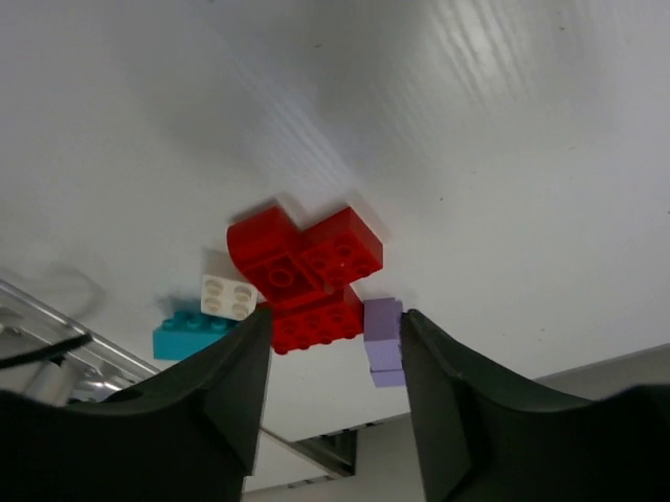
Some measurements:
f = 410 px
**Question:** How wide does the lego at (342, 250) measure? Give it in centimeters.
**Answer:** 3.6

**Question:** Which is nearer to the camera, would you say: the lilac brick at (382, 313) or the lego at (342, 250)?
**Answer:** lego

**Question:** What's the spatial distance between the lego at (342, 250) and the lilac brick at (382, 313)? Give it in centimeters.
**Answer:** 6.2

